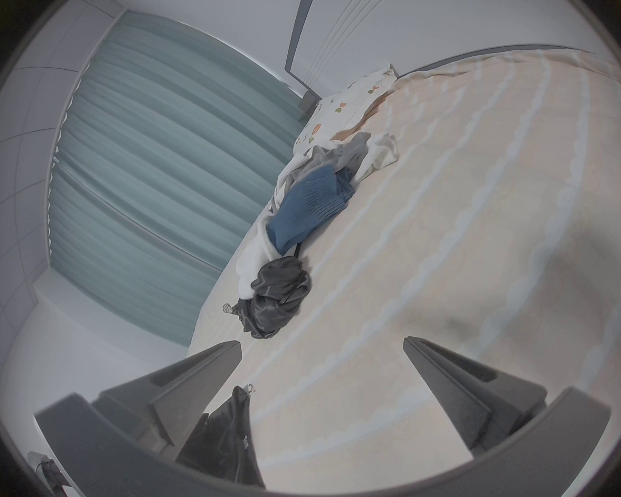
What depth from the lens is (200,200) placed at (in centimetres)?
137.6

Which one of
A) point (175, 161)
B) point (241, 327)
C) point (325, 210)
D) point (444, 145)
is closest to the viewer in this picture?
point (444, 145)

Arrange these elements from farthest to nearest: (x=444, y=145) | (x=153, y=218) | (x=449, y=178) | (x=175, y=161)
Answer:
(x=153, y=218)
(x=175, y=161)
(x=444, y=145)
(x=449, y=178)

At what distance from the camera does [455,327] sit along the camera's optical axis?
0.340 feet

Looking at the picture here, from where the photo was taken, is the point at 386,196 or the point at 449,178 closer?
the point at 449,178

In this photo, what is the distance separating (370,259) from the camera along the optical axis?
0.699 ft

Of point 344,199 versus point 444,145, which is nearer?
point 444,145

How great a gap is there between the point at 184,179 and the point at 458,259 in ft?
5.698

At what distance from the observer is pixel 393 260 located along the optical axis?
0.184 meters

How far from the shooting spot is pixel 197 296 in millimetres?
1789

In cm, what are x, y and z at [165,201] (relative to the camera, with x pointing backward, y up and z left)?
(-129.3, 41.4, 127.4)

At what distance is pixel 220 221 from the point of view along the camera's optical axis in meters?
1.505

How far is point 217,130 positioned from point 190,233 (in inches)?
36.43

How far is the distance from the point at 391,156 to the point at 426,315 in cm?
25.2

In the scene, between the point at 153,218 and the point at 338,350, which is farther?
the point at 153,218

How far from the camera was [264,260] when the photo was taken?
1.074 feet

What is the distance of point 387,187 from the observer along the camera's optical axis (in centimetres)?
25.3

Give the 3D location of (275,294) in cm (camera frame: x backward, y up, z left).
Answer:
(-27.8, -7.4, 5.6)

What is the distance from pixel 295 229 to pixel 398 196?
18.1 cm

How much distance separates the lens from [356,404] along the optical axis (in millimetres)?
128

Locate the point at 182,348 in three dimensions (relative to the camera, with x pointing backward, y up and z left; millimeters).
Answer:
(-2060, -1435, 1874)

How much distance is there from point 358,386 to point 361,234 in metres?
0.190

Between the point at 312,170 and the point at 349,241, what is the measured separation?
0.494ft
